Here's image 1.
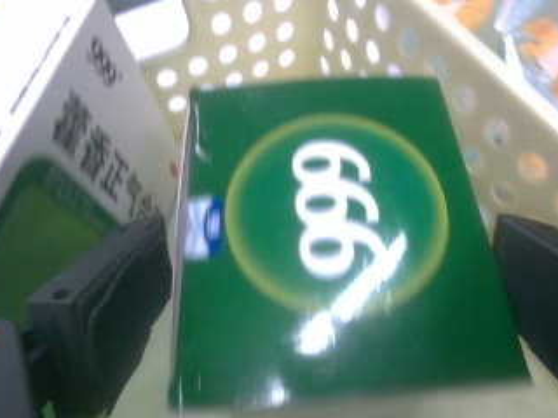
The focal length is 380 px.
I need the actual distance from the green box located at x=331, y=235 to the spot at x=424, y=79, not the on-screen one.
Approximately 0.053 m.
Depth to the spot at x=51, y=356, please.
Approximately 0.060 m.
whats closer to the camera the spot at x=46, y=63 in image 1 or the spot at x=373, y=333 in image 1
The spot at x=373, y=333 in image 1.
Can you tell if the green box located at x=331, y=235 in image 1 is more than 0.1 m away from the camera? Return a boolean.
False
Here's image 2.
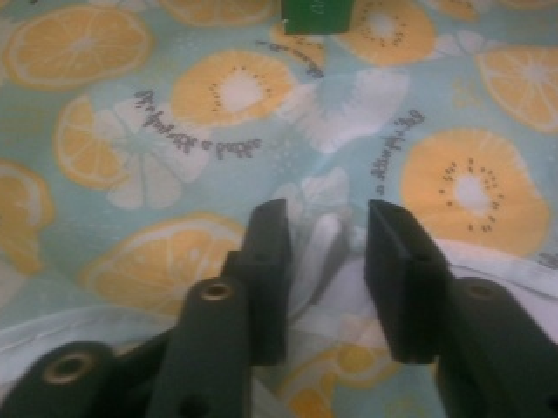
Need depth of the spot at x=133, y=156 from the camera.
Approximately 0.122 m.
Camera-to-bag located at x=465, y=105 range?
Approximately 0.137 m.
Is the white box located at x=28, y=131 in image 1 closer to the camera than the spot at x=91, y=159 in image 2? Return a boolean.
True
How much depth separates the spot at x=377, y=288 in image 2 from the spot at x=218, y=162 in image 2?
Approximately 0.038 m.
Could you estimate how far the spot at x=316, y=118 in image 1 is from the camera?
Approximately 0.091 m.
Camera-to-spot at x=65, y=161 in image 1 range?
Approximately 0.103 m.
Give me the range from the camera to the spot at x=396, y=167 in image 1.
Approximately 0.086 m.
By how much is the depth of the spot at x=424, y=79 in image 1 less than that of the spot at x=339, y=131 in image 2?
0.031 m.
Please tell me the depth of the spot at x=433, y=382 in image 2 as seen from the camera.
Approximately 0.080 m.
